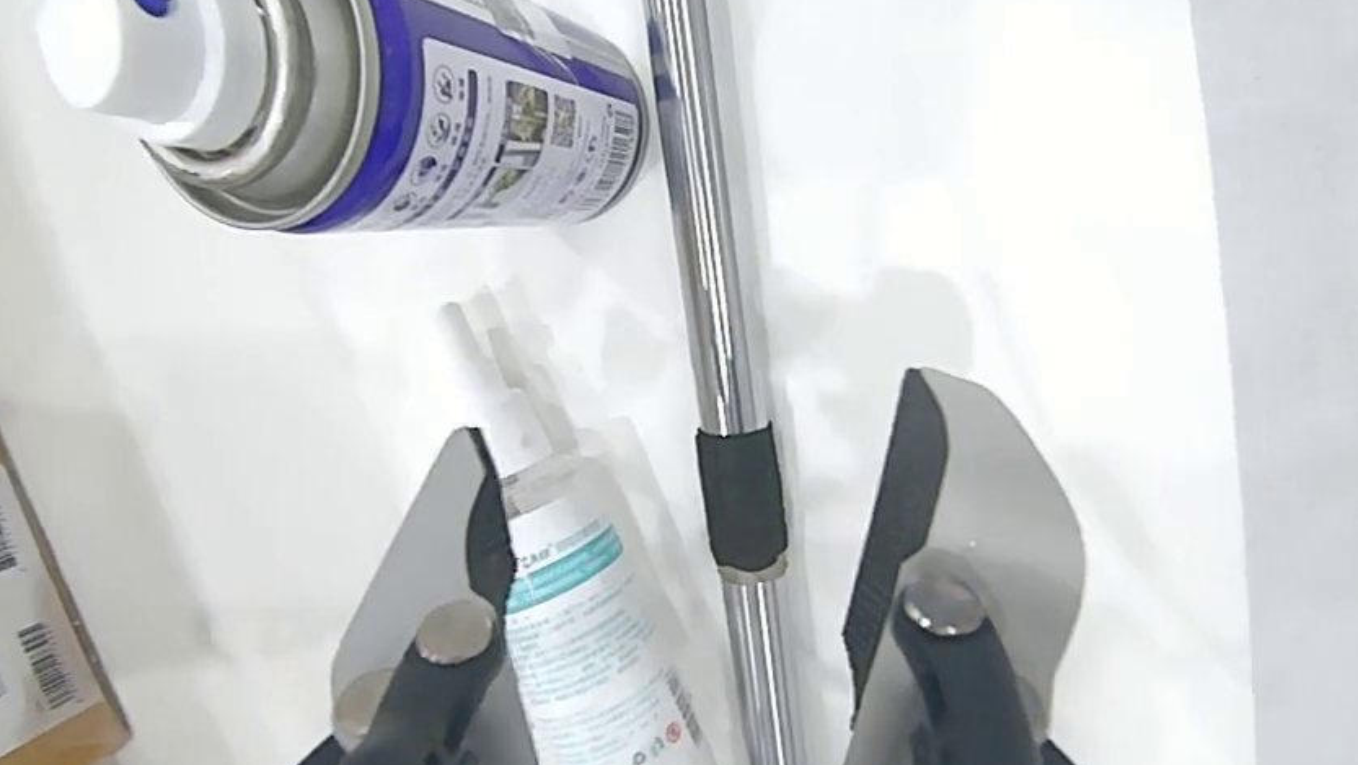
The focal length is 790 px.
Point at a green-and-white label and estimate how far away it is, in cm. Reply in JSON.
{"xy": [602, 659], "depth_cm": 18.6}
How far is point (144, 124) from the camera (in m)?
0.09
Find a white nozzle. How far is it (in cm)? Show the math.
Position in the image: (149, 48)
Opposite edges: (39, 48), (266, 48)
Size in pixels = 266 - 39 = 227 px
True size ≈ 2.4 cm
Distance from the camera = focal length · true size / size in pixels = 790 · 2.4 / 227 = 8.4 cm
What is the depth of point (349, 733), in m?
0.08
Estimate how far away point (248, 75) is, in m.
0.09
